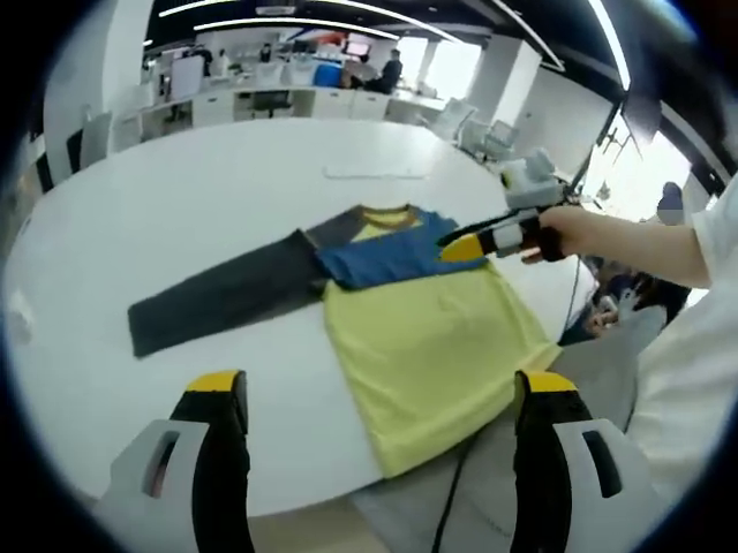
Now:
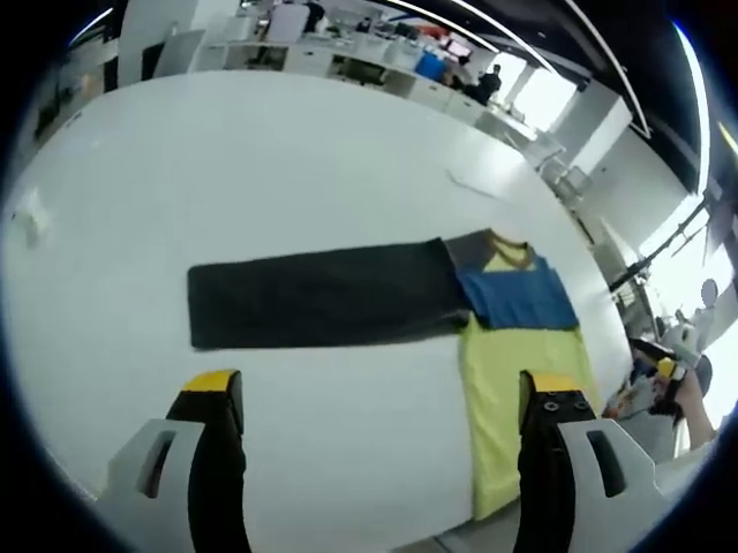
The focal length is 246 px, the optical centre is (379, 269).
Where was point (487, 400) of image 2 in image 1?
[361, 353]
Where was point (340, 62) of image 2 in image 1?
[247, 97]
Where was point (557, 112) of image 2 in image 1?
[469, 76]
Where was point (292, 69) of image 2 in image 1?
[199, 121]
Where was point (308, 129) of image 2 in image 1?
[199, 180]
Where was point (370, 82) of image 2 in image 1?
[279, 107]
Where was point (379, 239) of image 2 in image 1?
[249, 247]
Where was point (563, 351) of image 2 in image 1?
[469, 291]
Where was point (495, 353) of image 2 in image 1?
[365, 309]
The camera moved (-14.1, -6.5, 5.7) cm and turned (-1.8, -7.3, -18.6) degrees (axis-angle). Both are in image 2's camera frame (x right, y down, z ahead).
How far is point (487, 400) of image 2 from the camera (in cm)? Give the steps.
In image 1: (361, 353)
Lens distortion: too large to triangulate
Depth ≈ 23.4 cm
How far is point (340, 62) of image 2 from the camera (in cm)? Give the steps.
In image 1: (247, 97)
Lens distortion: too large to triangulate
Depth ≈ 222.2 cm
